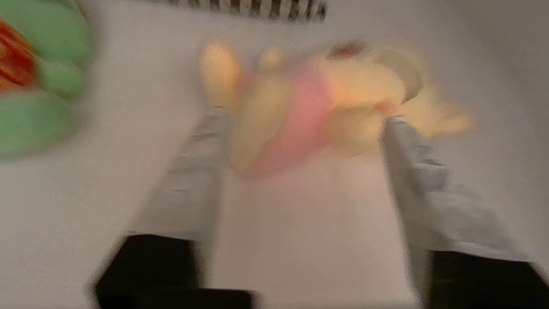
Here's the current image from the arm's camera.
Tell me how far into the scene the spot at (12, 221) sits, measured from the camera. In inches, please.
8.1 in
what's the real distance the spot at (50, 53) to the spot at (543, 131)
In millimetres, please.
464 mm
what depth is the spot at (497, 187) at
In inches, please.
11.9 in
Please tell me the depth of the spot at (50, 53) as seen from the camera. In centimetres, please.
23.1 cm
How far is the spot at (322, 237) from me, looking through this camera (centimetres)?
23.9 cm
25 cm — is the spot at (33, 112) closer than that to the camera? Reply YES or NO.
YES
